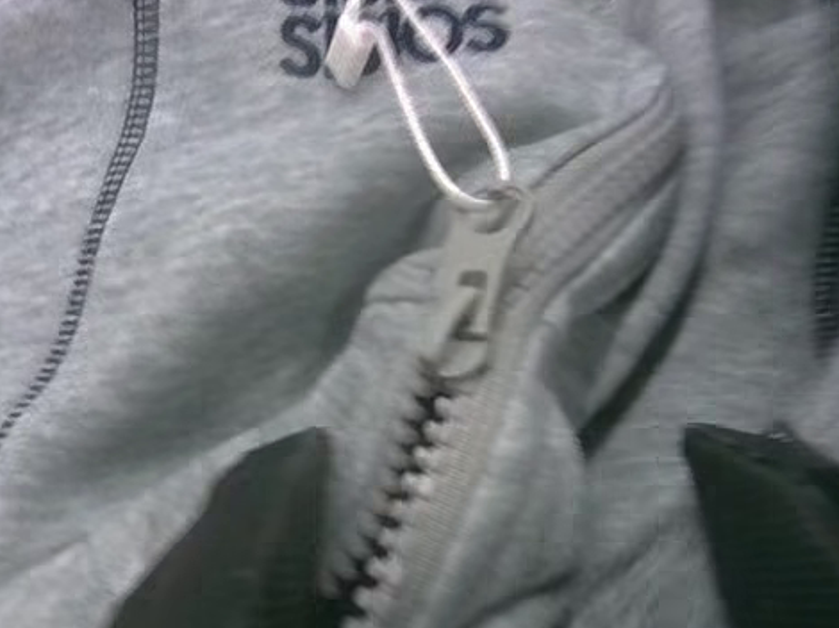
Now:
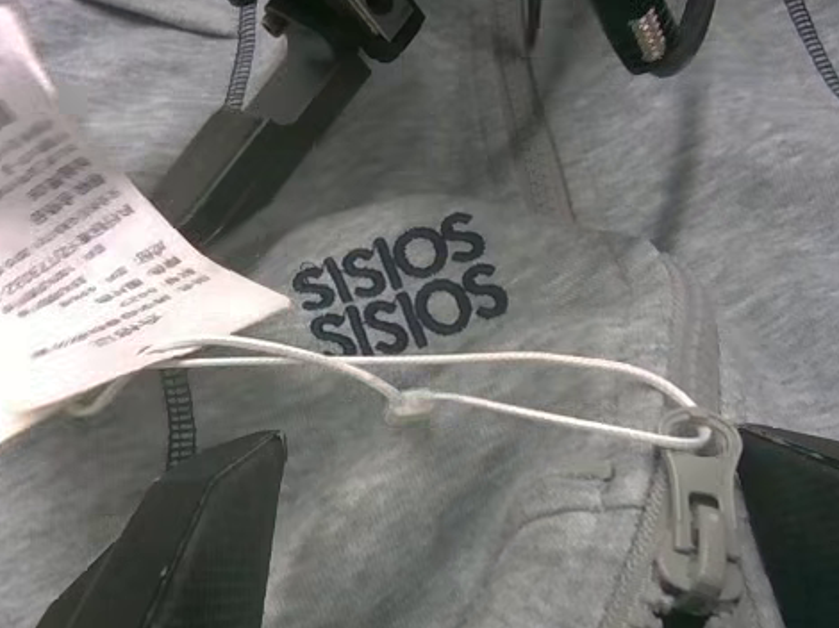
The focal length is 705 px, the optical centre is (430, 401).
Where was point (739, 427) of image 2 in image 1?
on the gripper
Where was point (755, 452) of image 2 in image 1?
on the gripper
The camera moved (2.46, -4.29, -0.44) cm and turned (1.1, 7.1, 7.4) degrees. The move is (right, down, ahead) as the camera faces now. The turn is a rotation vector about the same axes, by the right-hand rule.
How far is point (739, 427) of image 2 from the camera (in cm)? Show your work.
Match in image 1: it moves with the camera, so can't triangulate
Estimated depth ≈ 9.4 cm
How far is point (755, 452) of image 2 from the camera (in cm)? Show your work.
Match in image 1: it moves with the camera, so can't triangulate
Estimated depth ≈ 9.1 cm
